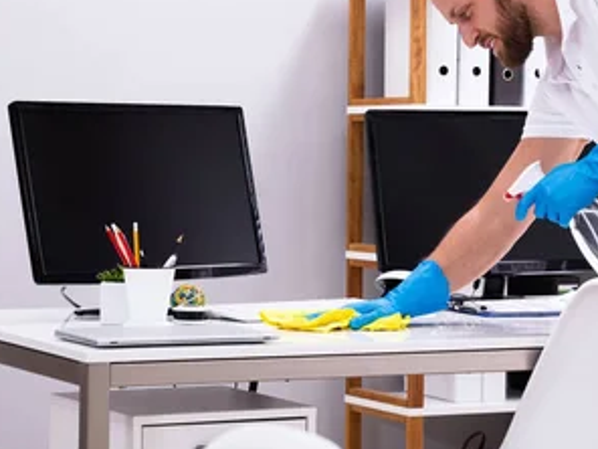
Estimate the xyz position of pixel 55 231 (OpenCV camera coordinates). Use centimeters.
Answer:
(-39, 1, 248)

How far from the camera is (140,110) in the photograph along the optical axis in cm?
258

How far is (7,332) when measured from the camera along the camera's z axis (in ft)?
7.59

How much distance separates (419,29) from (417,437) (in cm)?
99

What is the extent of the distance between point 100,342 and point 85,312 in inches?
18.8

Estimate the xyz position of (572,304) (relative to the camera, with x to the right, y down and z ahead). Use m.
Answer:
(0.41, 0.12, 2.26)

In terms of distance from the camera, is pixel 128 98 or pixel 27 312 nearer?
pixel 27 312

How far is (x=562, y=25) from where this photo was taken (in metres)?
2.39

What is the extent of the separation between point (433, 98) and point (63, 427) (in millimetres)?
1516

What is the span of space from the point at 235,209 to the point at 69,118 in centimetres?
35

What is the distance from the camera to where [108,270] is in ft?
8.17

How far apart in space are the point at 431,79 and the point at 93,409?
1.87 metres

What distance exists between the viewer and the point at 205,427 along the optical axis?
2440mm

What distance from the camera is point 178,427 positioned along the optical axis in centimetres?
242

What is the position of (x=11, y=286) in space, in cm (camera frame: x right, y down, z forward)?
(-67, 14, 360)

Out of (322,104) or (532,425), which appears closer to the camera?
(532,425)

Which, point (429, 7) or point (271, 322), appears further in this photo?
point (429, 7)

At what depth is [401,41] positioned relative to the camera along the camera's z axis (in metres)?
3.82

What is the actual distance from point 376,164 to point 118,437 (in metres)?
0.76

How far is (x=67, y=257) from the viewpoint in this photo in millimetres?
2479

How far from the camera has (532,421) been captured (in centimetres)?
234
